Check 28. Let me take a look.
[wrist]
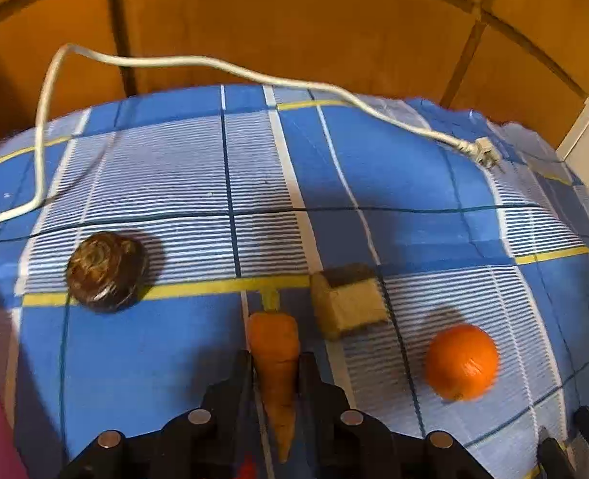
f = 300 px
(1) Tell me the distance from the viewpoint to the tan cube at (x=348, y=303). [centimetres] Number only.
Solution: 12.1
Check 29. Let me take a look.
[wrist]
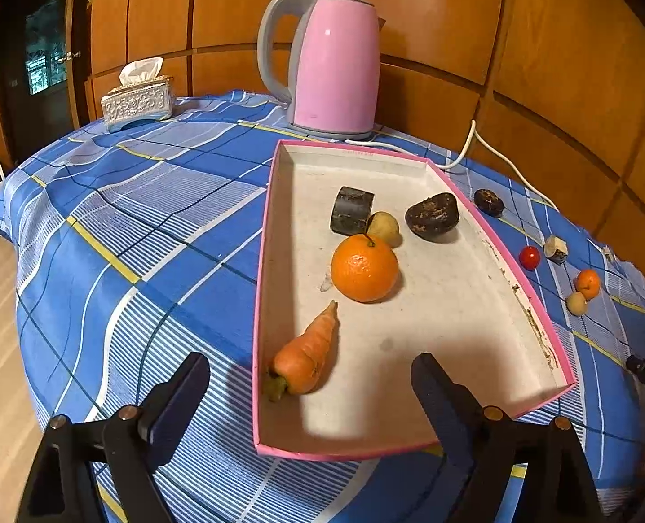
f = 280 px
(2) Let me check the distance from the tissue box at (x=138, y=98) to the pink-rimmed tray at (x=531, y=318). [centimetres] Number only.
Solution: 73.1
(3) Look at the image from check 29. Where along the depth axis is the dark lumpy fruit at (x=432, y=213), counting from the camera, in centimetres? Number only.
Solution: 21.5
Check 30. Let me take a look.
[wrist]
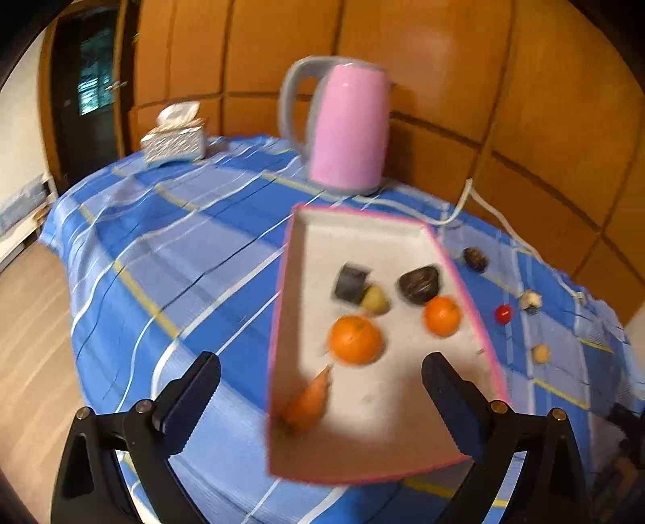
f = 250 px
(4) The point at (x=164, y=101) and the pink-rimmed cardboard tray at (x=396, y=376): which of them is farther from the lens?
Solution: point at (x=164, y=101)
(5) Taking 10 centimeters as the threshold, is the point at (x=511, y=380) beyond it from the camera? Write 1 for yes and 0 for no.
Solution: 1
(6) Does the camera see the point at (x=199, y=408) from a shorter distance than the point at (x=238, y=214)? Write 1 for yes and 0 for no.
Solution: 1
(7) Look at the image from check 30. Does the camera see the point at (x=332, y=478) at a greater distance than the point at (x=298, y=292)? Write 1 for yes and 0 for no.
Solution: 0
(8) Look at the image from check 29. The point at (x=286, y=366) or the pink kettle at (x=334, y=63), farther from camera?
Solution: pink kettle at (x=334, y=63)
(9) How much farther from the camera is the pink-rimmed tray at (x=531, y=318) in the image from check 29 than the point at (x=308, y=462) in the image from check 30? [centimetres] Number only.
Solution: 2.1
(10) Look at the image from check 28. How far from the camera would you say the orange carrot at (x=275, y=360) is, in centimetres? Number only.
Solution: 10.3
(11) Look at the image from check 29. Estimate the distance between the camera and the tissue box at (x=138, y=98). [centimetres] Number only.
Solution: 42.5
